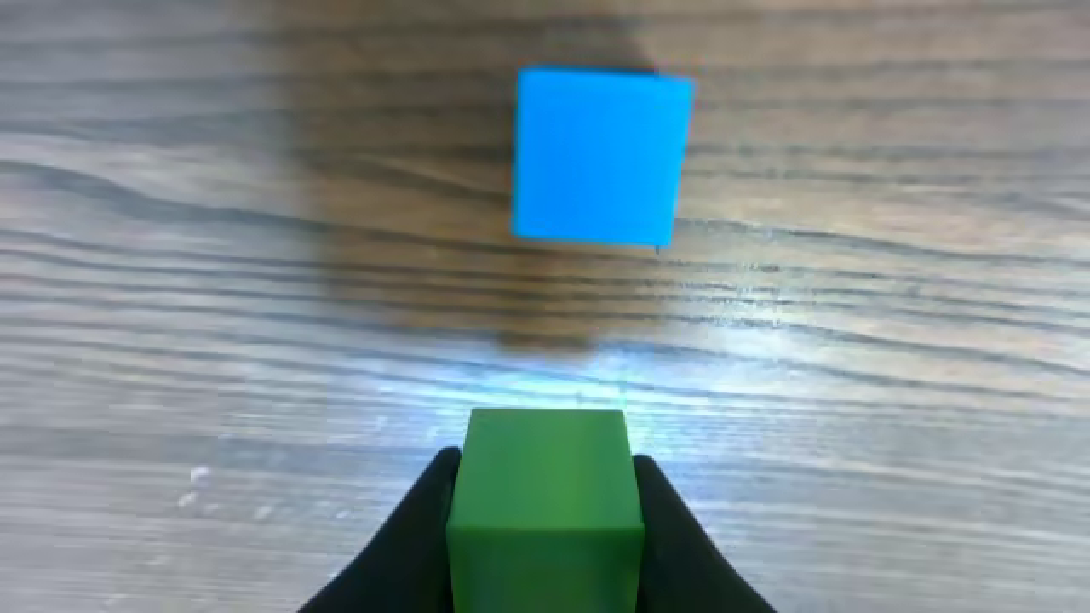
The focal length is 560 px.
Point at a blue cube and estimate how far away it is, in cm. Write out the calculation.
Location: (600, 155)
Endpoints: (596, 242), (606, 72)
Span in pixels = √((606 − 596)² + (242 − 72)²) = 170 px
True span ≈ 2.4 cm
Depth = focal length × true span ÷ span in pixels = 560 × 2.4 ÷ 170 = 7.9 cm
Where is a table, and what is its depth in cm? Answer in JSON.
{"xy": [206, 343], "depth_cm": 12.2}
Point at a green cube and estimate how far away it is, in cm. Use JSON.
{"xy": [545, 527], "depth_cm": 7.4}
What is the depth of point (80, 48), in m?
0.097
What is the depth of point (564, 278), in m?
0.115
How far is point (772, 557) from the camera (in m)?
0.149
